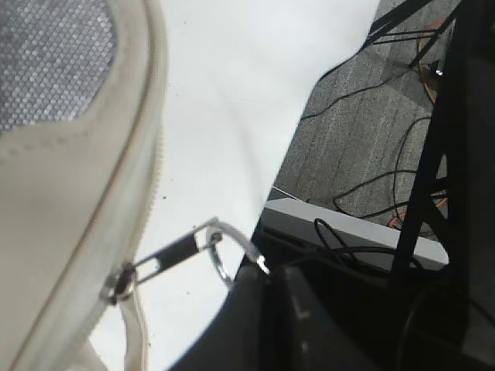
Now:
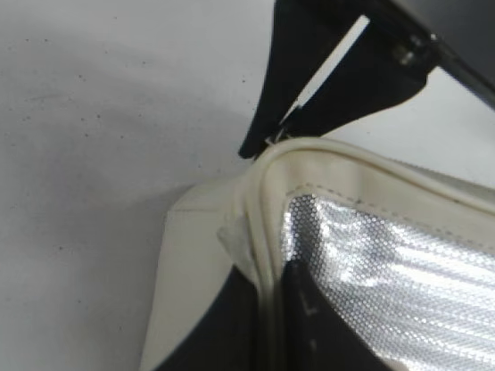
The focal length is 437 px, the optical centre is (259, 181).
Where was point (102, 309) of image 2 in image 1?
out of view
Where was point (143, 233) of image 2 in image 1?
out of view
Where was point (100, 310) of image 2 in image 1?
out of view
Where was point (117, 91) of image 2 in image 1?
out of view
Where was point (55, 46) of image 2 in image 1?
out of view
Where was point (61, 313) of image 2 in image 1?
out of view
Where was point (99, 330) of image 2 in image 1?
out of view
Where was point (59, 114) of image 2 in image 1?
out of view
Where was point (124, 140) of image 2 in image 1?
out of view
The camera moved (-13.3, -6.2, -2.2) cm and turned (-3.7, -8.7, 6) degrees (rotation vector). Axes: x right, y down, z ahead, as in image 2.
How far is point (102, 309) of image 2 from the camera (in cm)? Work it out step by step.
In image 1: out of view, so can't triangulate
Depth by eye ~ 22.0 cm
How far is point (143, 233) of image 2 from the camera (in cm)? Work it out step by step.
In image 1: out of view, so can't triangulate
Depth by eye ~ 22.7 cm
